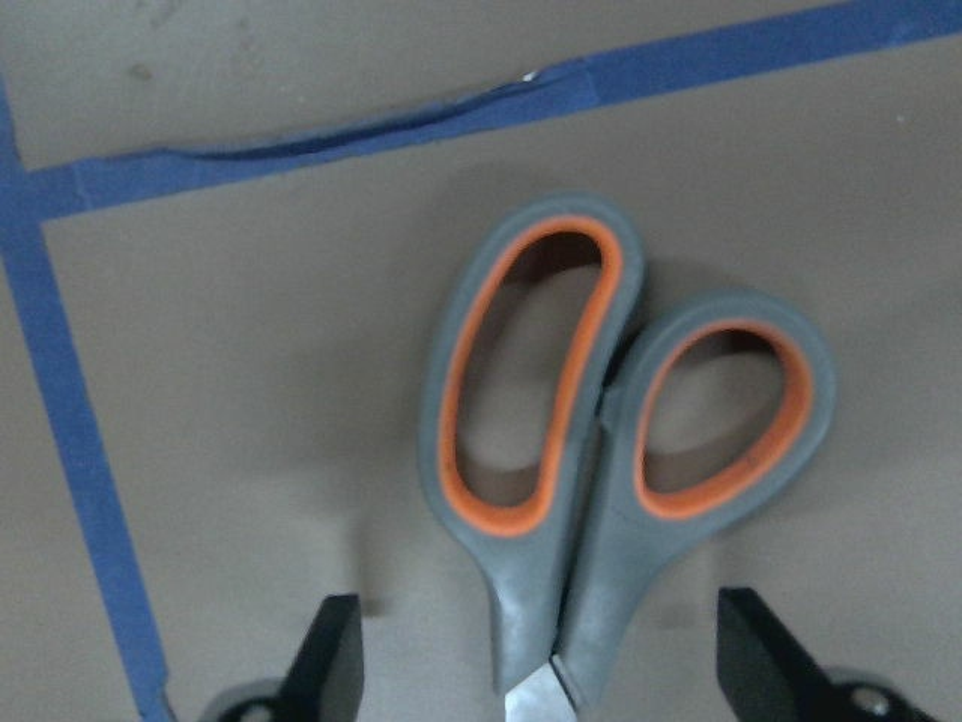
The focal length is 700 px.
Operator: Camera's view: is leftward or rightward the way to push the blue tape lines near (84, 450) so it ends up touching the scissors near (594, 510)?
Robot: rightward
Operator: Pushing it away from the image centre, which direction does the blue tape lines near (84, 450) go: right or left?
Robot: left
